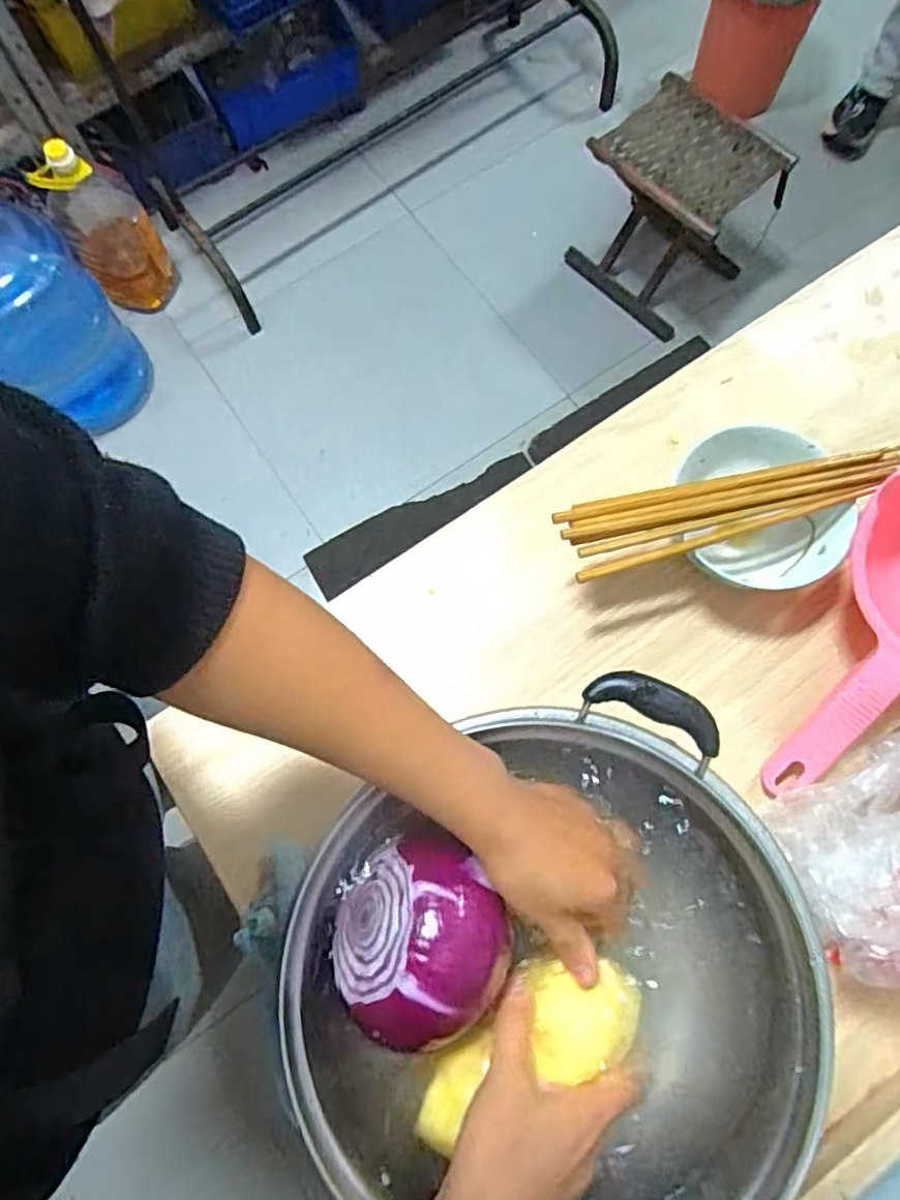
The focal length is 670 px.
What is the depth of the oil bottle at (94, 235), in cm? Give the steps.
Edge pixels: (45, 140), (163, 310)
True span ≈ 42.0 cm
Span in pixels = √((163 - 45)² + (310 - 140)²) = 207 px
Distance = focal length · true span / span in pixels = 670 · 42.0 / 207 = 135.9 cm
